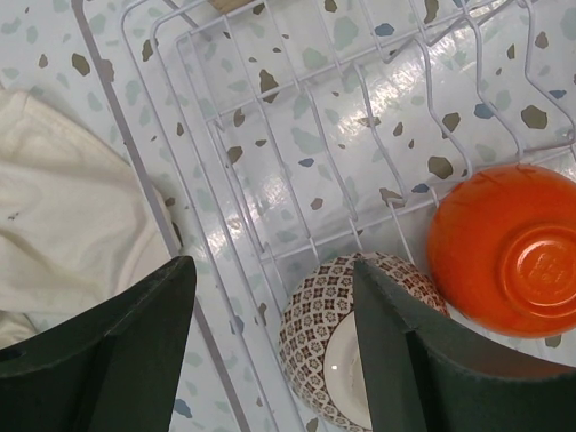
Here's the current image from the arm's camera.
> If I push the white cloth near (40, 226) from its left side, will it move toward the centre or away from the centre of the photo?
toward the centre
> Would the dish rack near (448, 47) be cut away before the middle if you cropped the photo bit by bit from its right side?
yes
